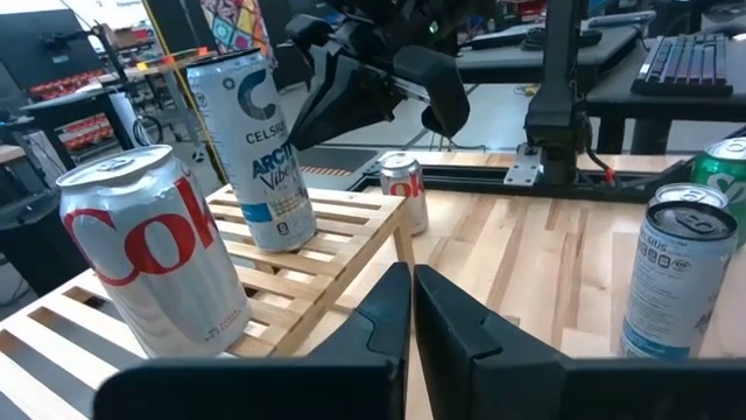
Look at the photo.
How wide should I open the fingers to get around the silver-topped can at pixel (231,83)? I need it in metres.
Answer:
0.050 metres
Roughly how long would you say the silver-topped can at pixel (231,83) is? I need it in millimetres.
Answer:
156 millimetres
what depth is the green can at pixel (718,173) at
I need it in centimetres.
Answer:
41.3 centimetres
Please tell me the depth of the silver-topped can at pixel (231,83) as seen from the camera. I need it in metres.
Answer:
0.237 metres
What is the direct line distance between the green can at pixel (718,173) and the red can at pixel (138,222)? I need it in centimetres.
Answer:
54.7 centimetres
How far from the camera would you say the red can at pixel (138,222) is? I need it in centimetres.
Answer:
17.9 centimetres
